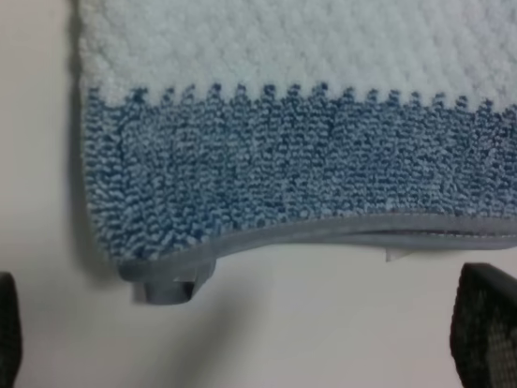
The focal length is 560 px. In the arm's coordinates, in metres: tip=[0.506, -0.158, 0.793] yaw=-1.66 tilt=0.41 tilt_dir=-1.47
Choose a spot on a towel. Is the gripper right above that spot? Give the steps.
Towel: at (290, 90)
Where the gripper would land: (178, 244)
Offset right in the picture: about 0.040 m
Offset up in the picture: about 0.037 m
Picture right, in the arm's axes = (cos(yaw), sin(yaw)) = (cos(-1.66), sin(-1.66)) = (-0.089, -0.996)
Picture up, in the arm's axes = (-sin(yaw), cos(yaw)) = (0.996, -0.089)
Move = offset right * picture right + offset up * picture up = 0.040 * (-0.089, -0.996) + 0.037 * (0.996, -0.089) = (0.033, -0.043) m
Target = tip + move = (0.506, -0.158) + (0.033, -0.043) = (0.539, -0.201) m
Length of the move = sqrt(0.033^2 + (-0.043)^2) = 0.054 m
Lined up (within 0.02 m)? 0.054 >= 0.02, so no
